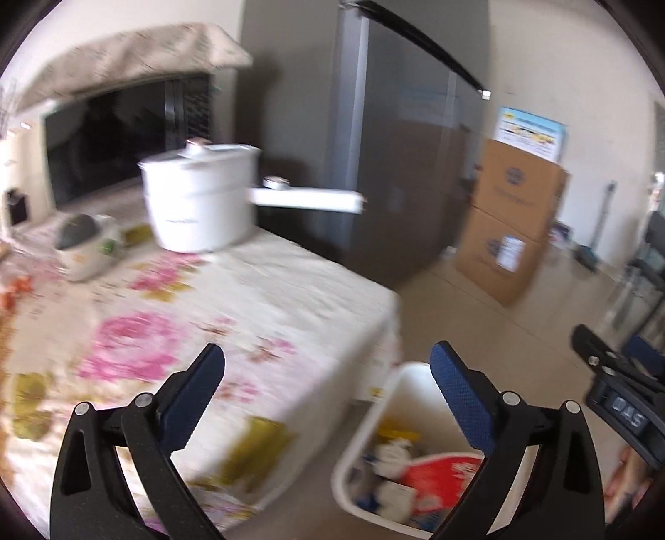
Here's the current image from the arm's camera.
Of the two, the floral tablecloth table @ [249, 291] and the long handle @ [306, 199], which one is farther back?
The farther one is the long handle.

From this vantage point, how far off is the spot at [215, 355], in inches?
About 3.8 inches from the camera.

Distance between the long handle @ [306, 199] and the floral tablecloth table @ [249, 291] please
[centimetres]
About 19.9 centimetres.

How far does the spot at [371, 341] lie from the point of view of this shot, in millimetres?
Close to 322 millimetres.

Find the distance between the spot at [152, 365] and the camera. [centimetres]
22.6 centimetres from the camera.

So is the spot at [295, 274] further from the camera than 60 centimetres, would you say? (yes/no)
no

